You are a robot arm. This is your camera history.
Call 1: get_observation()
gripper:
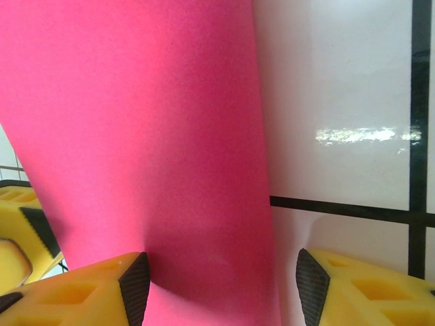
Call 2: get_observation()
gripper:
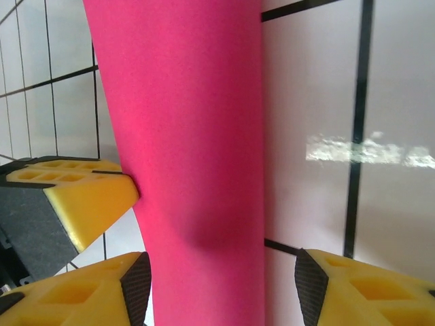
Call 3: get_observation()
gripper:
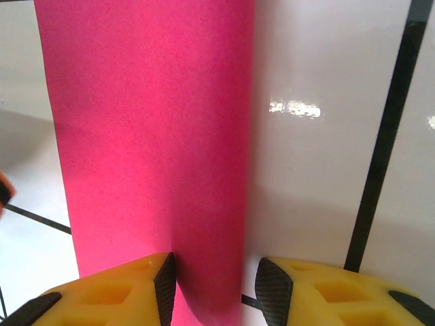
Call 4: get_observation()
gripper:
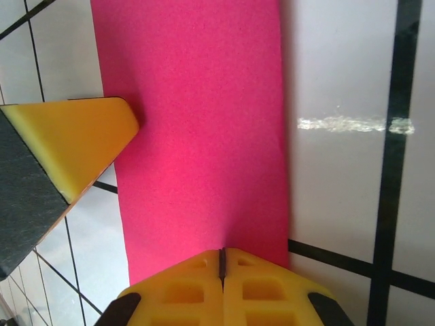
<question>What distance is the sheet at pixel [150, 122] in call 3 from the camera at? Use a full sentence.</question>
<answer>The sheet at pixel [150, 122] in call 3 lies at roughly 8.2cm from the camera.</answer>
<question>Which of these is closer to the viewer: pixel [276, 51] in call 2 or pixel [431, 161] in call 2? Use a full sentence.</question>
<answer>Checking pixel [276, 51] in call 2 against pixel [431, 161] in call 2, the one with less depth is pixel [431, 161] in call 2.</answer>
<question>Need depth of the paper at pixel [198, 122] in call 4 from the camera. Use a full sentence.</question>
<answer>The range from the camera to the paper at pixel [198, 122] in call 4 is 9.0cm.</answer>
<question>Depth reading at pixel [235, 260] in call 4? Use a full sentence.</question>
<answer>Pixel [235, 260] in call 4 has a depth from the camera of 8.1cm.</answer>
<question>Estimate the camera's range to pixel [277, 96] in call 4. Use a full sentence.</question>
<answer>Relative to the camera, pixel [277, 96] in call 4 sits at a depth of 7.0cm.</answer>
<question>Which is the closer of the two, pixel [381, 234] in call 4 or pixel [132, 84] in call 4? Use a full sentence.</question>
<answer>Between pixel [381, 234] in call 4 and pixel [132, 84] in call 4, the lens is nearest to pixel [381, 234] in call 4.</answer>
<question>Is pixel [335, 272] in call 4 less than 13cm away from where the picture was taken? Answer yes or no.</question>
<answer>Yes.</answer>
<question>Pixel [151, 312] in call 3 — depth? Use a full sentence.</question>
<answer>By my estimate, pixel [151, 312] in call 3 is 6.5cm from the camera.</answer>
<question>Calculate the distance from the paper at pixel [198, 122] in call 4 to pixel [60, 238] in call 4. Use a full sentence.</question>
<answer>From the paper at pixel [198, 122] in call 4 to pixel [60, 238] in call 4 it is 19.1cm.</answer>
